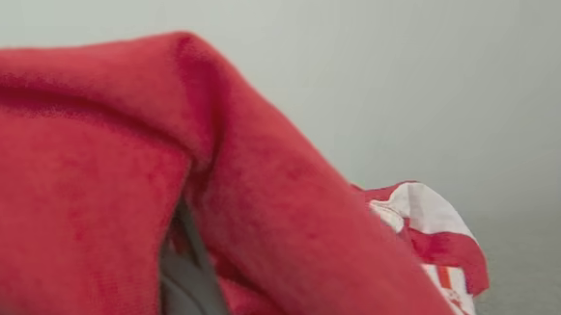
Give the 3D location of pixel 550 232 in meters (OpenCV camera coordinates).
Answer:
(0.229, 0.066, 0.479)

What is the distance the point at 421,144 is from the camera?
80.1cm

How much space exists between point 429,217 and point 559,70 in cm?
58.7

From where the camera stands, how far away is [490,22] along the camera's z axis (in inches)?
29.80

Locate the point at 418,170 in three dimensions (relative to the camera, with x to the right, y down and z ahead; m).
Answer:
(0.206, 0.020, 0.816)

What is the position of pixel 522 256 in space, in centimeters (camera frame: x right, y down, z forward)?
(19.0, 8.1, 43.9)

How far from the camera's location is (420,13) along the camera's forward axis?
0.718 m

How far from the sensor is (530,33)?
783mm

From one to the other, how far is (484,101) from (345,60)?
0.775ft

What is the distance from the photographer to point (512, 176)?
877 mm

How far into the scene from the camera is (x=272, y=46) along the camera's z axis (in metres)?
0.667

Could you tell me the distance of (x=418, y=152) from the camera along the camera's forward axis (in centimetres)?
80.5

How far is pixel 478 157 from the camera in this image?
0.840 m

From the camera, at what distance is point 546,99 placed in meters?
0.836
